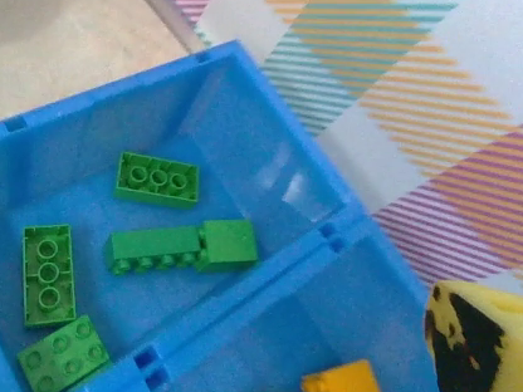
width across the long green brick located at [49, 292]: 3.2 cm
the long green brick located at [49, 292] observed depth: 32.4 cm
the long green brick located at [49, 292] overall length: 6.5 cm
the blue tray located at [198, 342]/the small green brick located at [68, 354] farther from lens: The small green brick
